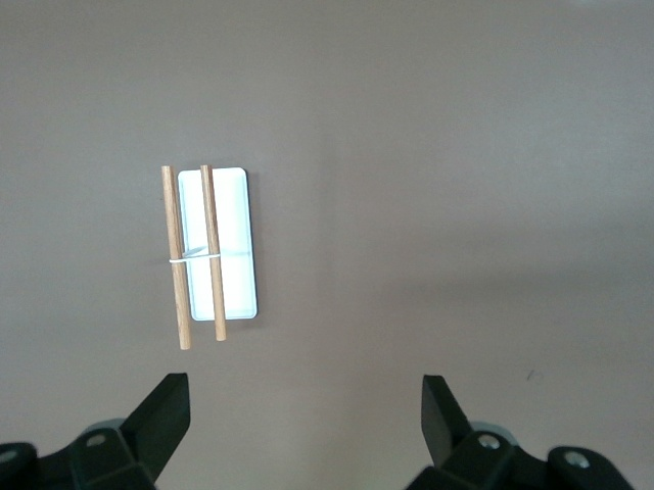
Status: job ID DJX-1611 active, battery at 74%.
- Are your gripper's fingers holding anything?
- No, nothing.
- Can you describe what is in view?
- Two wooden sticks joined by a thin white piece lie across a pale rectangular tray-like object on a plain grey-brown surface, with your black gripper fingers at the bottom edge.
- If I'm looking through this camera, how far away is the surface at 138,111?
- ~24.1 inches.
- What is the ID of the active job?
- DJX-1611
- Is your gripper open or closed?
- Your gripper is open, with its two fingers spread apart.
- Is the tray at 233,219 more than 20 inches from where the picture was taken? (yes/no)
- Yes.
